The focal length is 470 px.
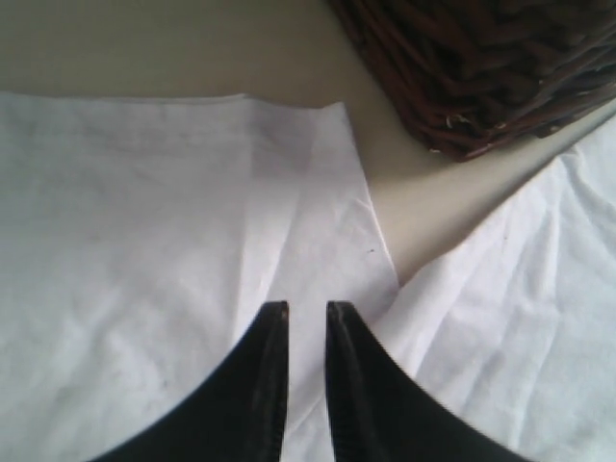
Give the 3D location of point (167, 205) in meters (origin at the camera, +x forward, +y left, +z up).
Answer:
(0.192, 0.056, 0.002)

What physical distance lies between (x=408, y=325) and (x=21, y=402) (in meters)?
0.138

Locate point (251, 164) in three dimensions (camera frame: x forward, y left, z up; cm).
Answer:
(20.2, 2.3, 2.0)

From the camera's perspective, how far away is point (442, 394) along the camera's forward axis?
17.3cm

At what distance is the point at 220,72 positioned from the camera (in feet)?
0.720

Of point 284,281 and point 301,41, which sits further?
point 301,41

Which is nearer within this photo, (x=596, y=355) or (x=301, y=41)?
(x=596, y=355)

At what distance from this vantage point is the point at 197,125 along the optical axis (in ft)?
0.680

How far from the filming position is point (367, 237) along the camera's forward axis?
19.4 centimetres

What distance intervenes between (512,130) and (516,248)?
0.049 m

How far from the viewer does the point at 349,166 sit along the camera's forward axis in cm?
20.5

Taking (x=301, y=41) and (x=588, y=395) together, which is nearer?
(x=588, y=395)

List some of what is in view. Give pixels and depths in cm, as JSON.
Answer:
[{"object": "flat sleeve", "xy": [144, 192], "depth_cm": 19.3}]

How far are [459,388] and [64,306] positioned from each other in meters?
0.147

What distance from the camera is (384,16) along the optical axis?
0.193 m

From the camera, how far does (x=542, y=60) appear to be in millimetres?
145

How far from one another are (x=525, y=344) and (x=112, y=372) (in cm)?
15.3

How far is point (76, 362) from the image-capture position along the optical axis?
0.547ft
